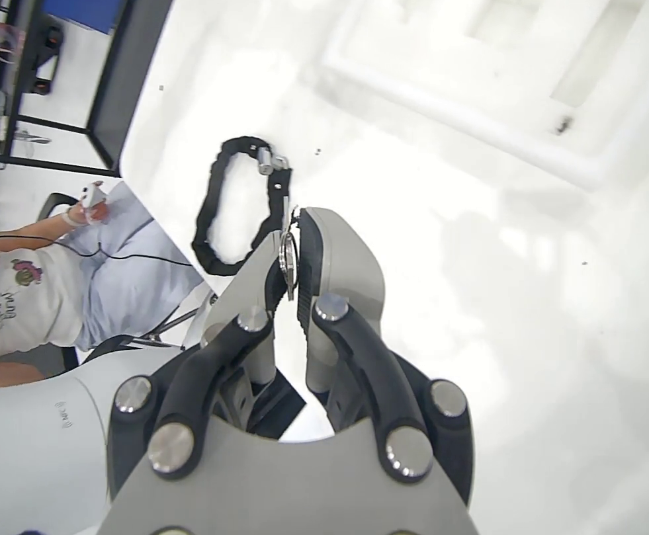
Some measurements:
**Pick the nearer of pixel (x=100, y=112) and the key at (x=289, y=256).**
The key at (x=289, y=256)

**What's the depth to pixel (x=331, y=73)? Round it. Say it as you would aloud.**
Thirty-nine centimetres

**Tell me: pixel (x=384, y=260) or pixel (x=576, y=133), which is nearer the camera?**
Pixel (x=576, y=133)

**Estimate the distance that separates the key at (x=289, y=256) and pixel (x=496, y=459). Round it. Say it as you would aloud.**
Thirty-six centimetres

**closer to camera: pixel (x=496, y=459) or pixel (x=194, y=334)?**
Pixel (x=496, y=459)

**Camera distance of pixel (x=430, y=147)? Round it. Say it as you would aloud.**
Thirty-four centimetres

